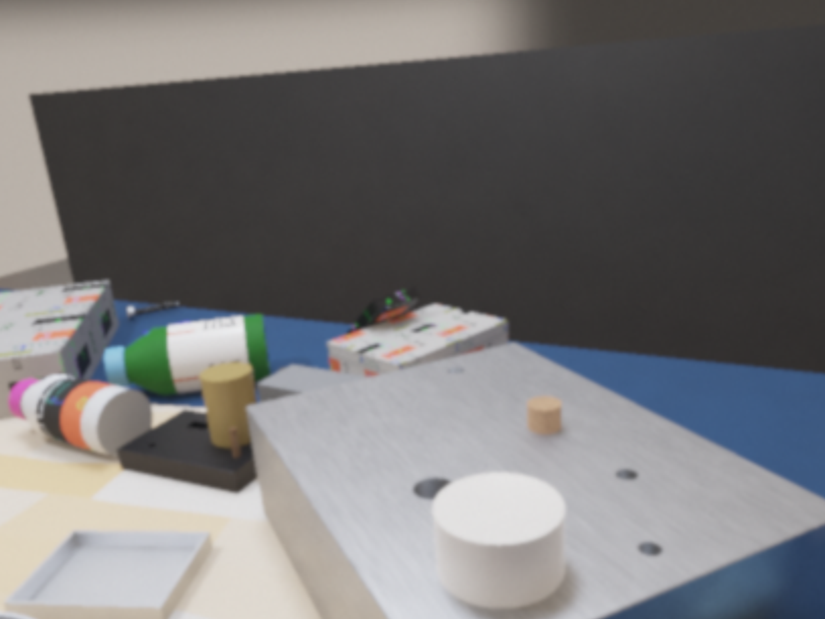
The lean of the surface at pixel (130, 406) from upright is 0°.
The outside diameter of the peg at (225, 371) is 3.1 centimeters.
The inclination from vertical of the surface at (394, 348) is 90°.
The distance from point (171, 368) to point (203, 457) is 13.3 centimeters.
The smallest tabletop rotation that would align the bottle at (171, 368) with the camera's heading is 79°.
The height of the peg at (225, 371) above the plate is 4.4 centimeters.
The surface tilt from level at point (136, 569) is 0°.
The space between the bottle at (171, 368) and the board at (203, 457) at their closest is 4.9 centimeters.
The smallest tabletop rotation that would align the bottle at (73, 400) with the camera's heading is 58°.
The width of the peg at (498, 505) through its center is 4.2 centimeters.
